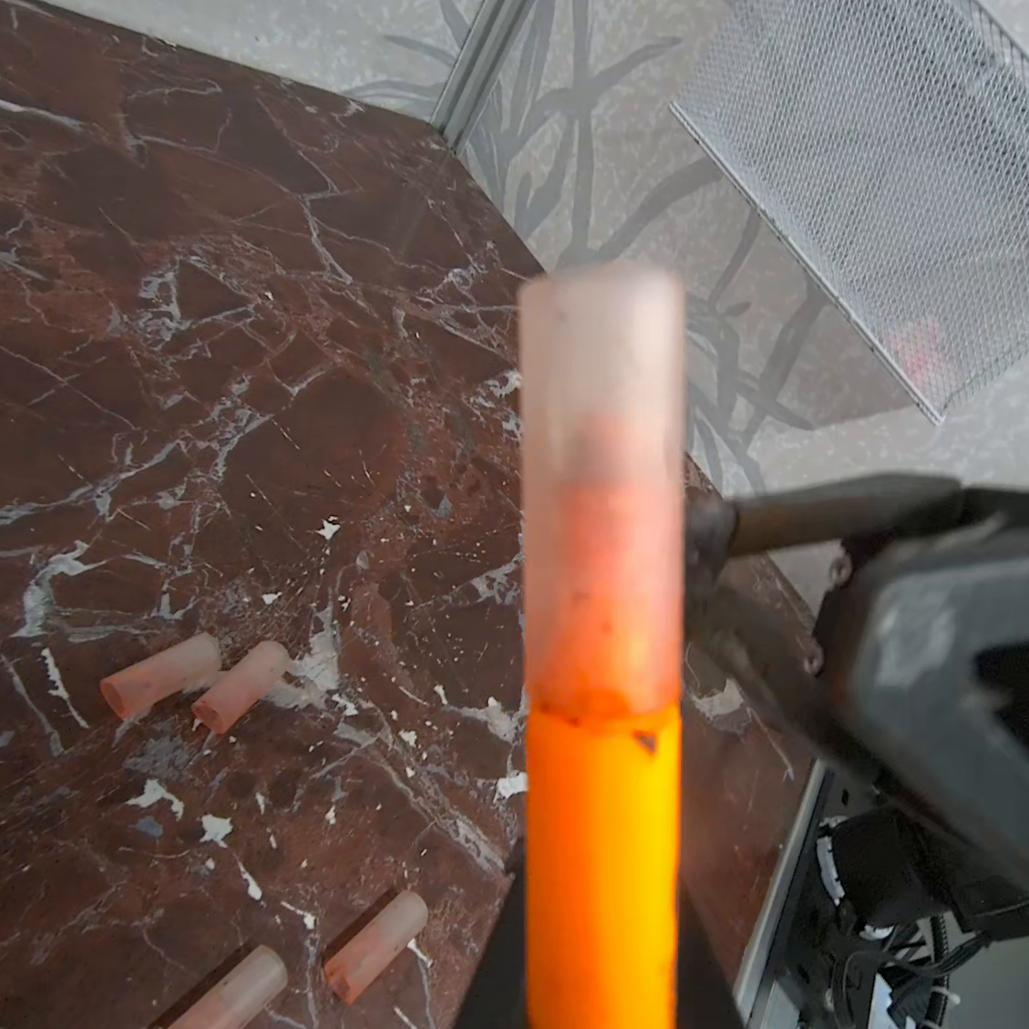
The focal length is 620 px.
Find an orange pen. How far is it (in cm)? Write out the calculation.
Position in the image: (584, 962)
Edges: (527, 679), (680, 679)
Span in the image = 680 - 527 = 153 px
Real span ≈ 1.3 cm
Depth = focal length * real span / span in the image = 620 * 1.3 / 153 = 5.3 cm
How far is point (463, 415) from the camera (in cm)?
44.3
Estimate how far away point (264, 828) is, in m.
0.234
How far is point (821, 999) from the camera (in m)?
0.345
